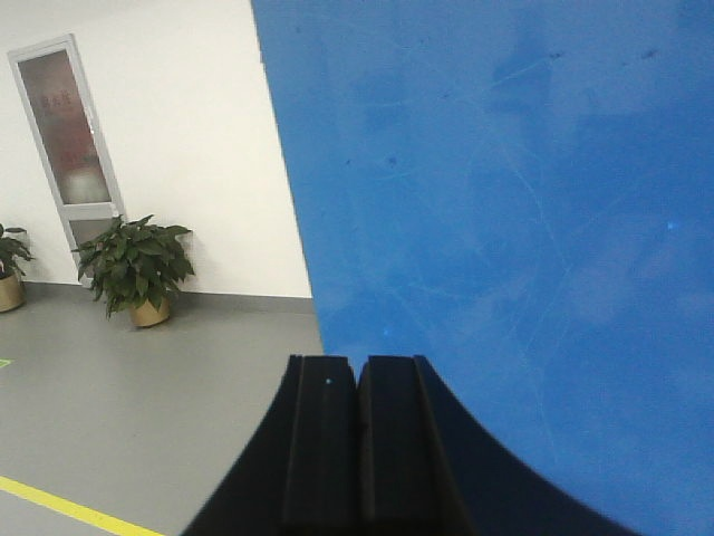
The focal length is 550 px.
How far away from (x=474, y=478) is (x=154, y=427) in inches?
73.40

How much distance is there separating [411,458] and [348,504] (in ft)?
0.043

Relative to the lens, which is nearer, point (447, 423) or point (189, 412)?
point (447, 423)

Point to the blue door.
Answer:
(503, 200)

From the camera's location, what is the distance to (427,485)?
0.262ft

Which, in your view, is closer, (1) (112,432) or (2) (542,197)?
(2) (542,197)

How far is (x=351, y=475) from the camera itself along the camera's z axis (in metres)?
0.082

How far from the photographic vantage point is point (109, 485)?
4.915 ft

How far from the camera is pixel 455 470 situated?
7.9 centimetres

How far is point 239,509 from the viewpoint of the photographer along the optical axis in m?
0.074

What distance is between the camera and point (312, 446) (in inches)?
3.41

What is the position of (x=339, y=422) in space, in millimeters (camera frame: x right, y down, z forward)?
(-3, 29, 93)

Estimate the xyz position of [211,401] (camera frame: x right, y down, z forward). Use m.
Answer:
(-0.479, 0.501, 1.838)

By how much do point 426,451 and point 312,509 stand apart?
2.1 centimetres

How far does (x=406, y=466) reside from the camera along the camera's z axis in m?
0.083

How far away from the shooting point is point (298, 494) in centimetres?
7.7

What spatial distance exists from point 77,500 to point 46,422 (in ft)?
1.713

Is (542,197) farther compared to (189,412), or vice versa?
(189,412)
